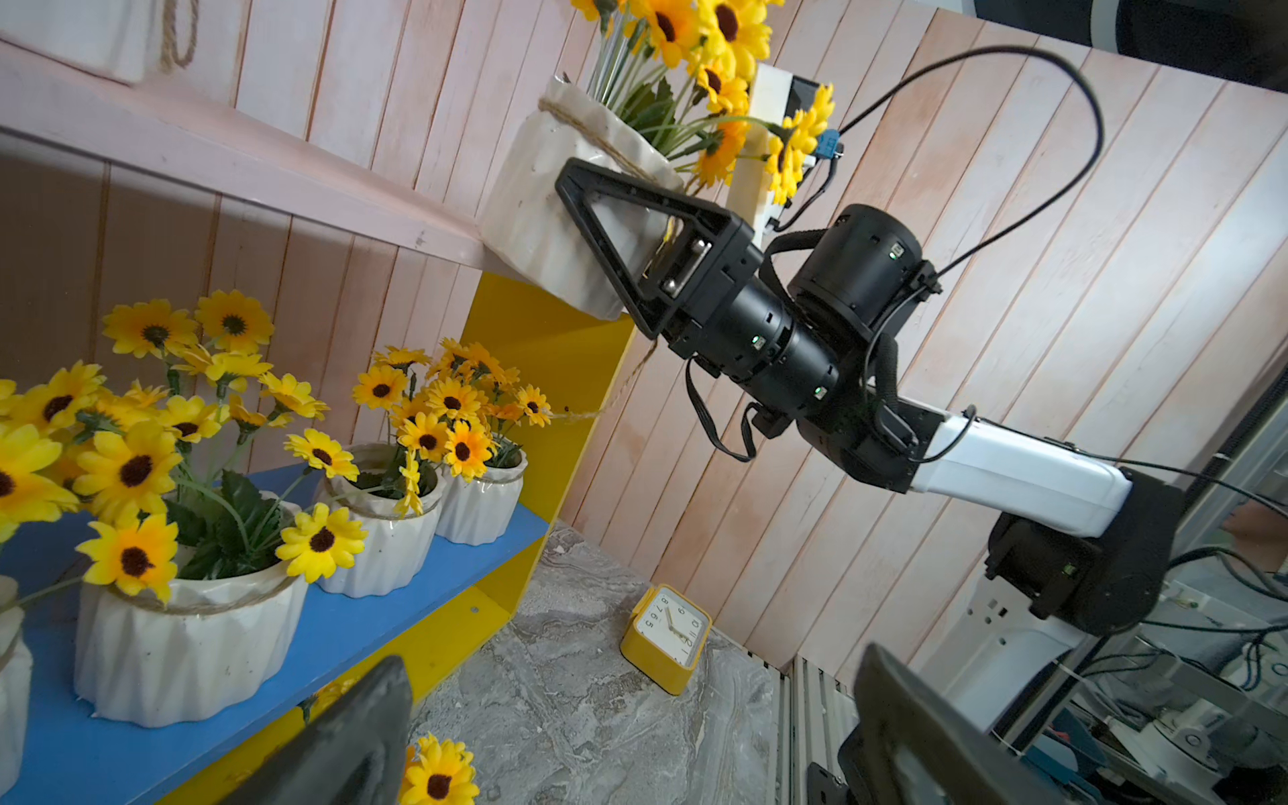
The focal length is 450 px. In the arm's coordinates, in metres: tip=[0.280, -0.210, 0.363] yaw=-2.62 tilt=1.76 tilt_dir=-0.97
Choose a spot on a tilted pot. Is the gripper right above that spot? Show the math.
Tilted pot: pixel (530, 231)
Spot straight below the gripper: below the picture
Error right in the picture ≈ -0.079 m
Error up in the picture ≈ 0.140 m
Picture right, in the arm's axes = (cos(yaw), sin(yaw)) = (cos(-2.62), sin(-2.62)) = (-0.867, -0.498)
Picture up, in the arm's axes = (-sin(yaw), cos(yaw)) = (0.498, -0.867)
Move = error right × picture right + error up × picture up = -0.079 × (-0.867, -0.498) + 0.140 × (0.498, -0.867) = (0.138, -0.082) m
Goal = tip + move = (0.280, -0.210) + (0.138, -0.082) = (0.418, -0.292) m
Distance to move = √(0.138² + (-0.082)²) = 0.161 m
Lined up (within 0.02 m)? 0.161 ≥ 0.02, so no
